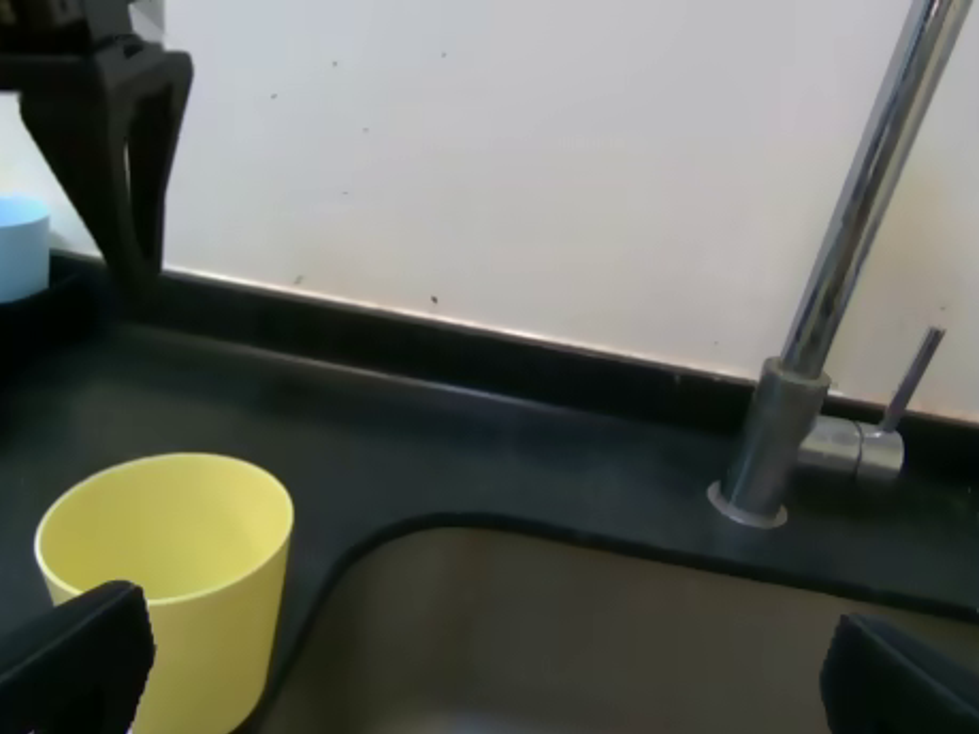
In a depth image where larger numbers mean farther from the camera, which would have the larger value, the yellow cup or the faucet?
the faucet

If a robot cleared objects in order of distance from the camera, nearest first, would the yellow cup be cleared before the faucet?
yes

To find the faucet in a copy of this photo flipped top-to-bottom, should you look on the left or right?
right

On a slide of this picture viewed from its printed side, which way from the yellow cup is the faucet, left or right?
right

In an unaltered print of this photo, which half, right or left, should you tell a friend to check for the yellow cup?
left

